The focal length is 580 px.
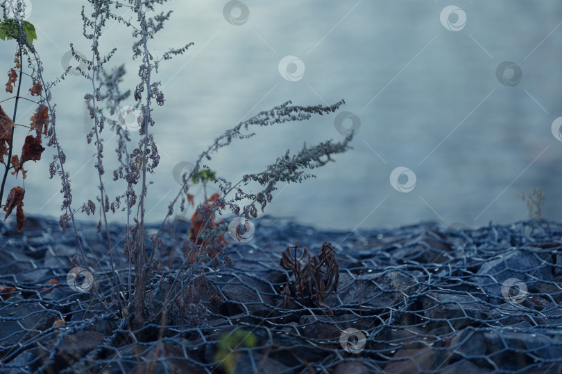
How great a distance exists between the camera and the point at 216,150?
224 cm

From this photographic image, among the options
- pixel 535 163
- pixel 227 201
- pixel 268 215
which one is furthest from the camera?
pixel 535 163

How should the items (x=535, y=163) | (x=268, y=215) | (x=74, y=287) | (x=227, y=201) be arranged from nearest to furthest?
(x=227, y=201), (x=74, y=287), (x=268, y=215), (x=535, y=163)

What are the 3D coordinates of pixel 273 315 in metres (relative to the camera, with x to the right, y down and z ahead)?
(-0.03, 0.55, 2.45)

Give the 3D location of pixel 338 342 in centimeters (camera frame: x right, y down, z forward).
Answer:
(21, 57, 210)

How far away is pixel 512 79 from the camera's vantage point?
8805 millimetres

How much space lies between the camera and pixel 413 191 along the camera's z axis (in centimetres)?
667

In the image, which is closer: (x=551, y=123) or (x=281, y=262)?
(x=281, y=262)

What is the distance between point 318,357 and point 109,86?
1.29 meters

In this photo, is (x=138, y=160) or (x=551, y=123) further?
(x=551, y=123)

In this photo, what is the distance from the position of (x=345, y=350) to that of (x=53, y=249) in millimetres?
2615

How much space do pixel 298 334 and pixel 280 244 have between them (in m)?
1.92

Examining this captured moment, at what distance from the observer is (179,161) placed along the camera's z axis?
6.09m

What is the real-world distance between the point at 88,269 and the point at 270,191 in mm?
869

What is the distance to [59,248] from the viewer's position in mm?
3932

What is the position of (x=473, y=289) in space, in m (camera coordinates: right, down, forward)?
(0.93, 0.50, 2.78)

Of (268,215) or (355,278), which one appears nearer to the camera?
(355,278)

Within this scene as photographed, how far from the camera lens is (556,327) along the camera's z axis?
87.0 inches

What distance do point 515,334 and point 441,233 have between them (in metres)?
2.24

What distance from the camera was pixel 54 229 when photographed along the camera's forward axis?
187 inches

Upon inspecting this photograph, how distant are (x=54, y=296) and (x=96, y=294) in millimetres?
563

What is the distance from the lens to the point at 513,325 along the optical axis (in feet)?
7.43

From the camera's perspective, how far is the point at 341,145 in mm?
2018
